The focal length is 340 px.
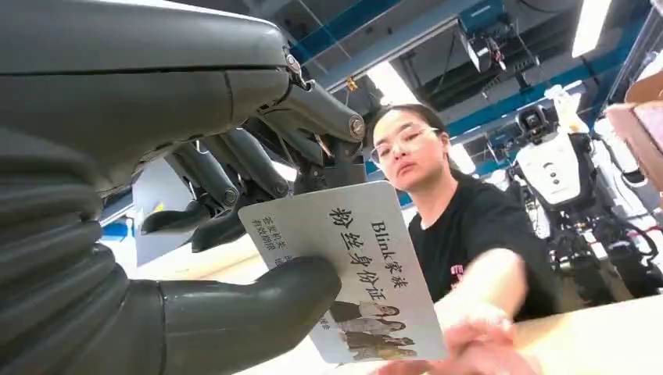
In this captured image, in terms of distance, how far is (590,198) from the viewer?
1620 millimetres

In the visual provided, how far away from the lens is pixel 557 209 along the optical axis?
1.737m

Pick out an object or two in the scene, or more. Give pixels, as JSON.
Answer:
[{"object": "card", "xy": [345, 269]}]

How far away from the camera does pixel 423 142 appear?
0.737 metres
